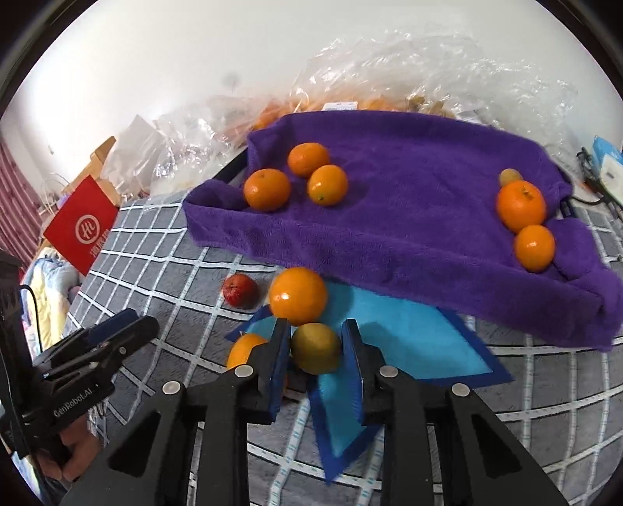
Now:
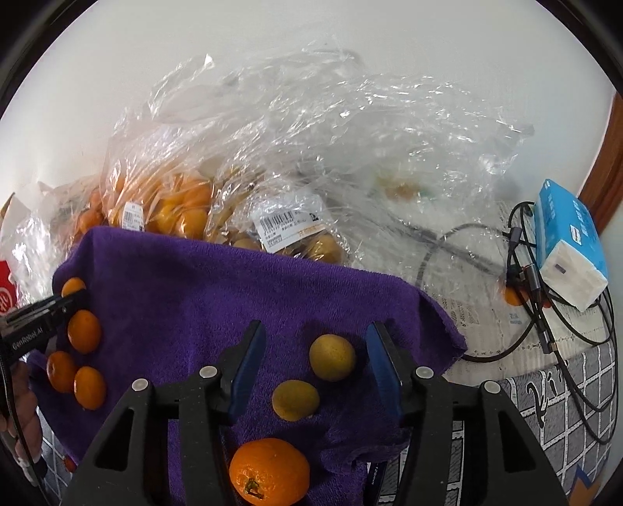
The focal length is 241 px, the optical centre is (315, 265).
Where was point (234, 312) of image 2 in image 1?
[452, 155]
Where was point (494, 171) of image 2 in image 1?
[561, 115]
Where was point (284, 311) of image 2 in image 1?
[482, 156]
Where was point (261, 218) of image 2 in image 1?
[456, 113]
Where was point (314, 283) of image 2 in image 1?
[498, 139]
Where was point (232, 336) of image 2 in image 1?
[457, 163]
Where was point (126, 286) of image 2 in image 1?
[345, 145]
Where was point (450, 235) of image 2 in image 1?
[546, 148]
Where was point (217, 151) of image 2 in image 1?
[406, 82]
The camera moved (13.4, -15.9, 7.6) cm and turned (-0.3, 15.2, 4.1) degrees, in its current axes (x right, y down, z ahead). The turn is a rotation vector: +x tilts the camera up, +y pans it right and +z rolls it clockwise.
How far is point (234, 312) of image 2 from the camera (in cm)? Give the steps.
In image 1: (452, 155)
Lens distortion: too large to triangulate
Estimated depth ~ 15.9 cm
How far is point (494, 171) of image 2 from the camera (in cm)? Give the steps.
In image 1: (561, 115)
Lens distortion: too large to triangulate
Estimated depth ~ 15.3 cm
